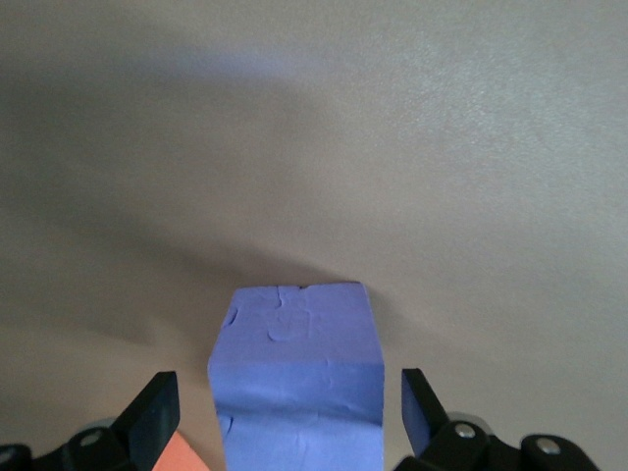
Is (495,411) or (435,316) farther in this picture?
(495,411)

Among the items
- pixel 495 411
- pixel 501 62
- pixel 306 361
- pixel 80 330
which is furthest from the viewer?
pixel 495 411

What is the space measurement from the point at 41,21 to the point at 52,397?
0.177m

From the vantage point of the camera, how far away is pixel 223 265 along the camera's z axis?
0.567 feet

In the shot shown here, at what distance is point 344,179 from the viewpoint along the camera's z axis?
0.160 metres

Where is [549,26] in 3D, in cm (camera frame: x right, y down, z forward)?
(8.7, -7.9, 14.1)

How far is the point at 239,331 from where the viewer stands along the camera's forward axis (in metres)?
0.142

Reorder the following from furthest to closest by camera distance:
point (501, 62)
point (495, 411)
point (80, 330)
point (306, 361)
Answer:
1. point (495, 411)
2. point (80, 330)
3. point (501, 62)
4. point (306, 361)

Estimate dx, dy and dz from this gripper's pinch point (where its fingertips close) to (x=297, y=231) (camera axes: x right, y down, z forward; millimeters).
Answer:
(3, -62, 4)

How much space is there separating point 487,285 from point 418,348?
0.046 metres

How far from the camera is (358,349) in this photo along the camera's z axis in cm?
13.0

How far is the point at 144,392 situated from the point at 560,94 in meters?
0.192

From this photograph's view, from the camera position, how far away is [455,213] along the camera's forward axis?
166 millimetres

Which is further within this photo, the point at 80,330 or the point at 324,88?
the point at 80,330

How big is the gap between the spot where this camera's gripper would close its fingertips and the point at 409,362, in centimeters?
6.5

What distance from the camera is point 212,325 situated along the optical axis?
0.601 feet

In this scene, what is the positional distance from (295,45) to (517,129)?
0.095m

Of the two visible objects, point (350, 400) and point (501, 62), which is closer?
point (350, 400)

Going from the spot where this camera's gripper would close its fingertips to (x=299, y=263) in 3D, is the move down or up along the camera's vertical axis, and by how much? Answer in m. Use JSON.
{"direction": "up", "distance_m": 0.048}

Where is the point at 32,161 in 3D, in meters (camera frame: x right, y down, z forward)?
(-0.117, -0.031, 0.155)

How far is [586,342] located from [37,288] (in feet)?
0.882

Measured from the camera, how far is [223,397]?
12.5cm

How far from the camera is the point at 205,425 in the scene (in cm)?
20.5

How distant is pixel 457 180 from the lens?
0.161m

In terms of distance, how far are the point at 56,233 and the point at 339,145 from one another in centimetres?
12.9

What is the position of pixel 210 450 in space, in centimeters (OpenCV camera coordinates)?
(-5.9, 12.0, 21.1)

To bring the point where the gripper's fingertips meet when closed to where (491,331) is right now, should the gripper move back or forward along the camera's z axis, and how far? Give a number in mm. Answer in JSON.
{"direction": "forward", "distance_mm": 24}
